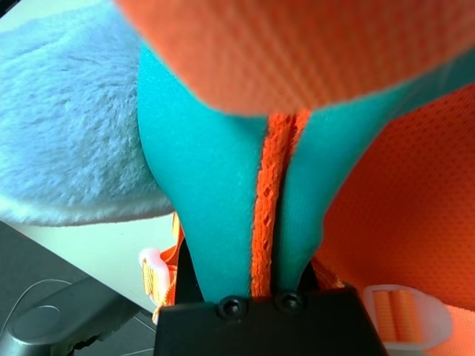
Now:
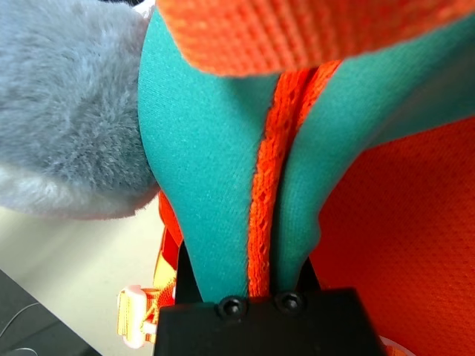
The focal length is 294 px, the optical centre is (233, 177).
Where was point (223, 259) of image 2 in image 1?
moved
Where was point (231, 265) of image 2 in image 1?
moved
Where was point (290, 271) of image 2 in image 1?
on the gripper
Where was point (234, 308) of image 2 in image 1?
on the gripper
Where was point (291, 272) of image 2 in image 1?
on the gripper
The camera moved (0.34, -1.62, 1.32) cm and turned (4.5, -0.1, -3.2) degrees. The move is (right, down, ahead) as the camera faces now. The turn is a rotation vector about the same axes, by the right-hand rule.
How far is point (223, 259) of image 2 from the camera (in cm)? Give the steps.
Match in image 1: it moved, so can't triangulate
Depth by eye ≈ 6.9 cm
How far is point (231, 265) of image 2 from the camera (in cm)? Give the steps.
Match in image 1: it moved, so can't triangulate
Depth by eye ≈ 6.8 cm
